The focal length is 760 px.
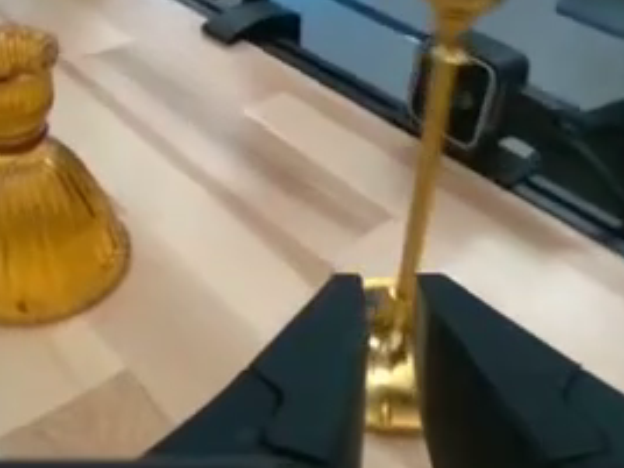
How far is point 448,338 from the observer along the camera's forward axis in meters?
0.086

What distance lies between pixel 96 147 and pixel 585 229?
0.803 ft

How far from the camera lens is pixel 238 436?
0.207 ft

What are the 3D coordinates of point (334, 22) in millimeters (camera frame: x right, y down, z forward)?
(81, -765, 2676)

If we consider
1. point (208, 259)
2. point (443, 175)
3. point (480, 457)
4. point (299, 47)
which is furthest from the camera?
point (299, 47)

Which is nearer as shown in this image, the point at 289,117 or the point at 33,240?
the point at 33,240

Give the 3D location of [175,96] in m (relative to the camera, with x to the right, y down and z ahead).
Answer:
(-0.078, -0.080, 0.433)

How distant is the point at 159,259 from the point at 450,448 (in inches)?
9.82

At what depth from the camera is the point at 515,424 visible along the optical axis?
0.067m

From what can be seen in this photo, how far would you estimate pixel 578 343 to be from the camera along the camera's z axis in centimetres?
29.5

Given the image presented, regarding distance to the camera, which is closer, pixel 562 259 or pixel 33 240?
pixel 33 240

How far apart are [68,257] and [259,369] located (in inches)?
9.18

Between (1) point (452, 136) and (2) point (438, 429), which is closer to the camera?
(2) point (438, 429)

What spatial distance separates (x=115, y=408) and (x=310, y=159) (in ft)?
0.557

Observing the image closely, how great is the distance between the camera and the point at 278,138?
40.1cm

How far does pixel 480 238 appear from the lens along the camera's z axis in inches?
13.46

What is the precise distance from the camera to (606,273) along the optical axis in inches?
12.83

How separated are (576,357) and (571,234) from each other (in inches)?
2.96

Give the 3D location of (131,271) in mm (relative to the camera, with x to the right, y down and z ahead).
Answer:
(-75, 15, 318)

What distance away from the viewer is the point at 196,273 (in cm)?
31.8

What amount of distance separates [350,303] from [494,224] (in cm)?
26.8

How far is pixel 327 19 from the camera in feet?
8.835

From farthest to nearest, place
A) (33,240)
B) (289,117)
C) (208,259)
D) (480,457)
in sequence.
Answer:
(289,117)
(208,259)
(33,240)
(480,457)
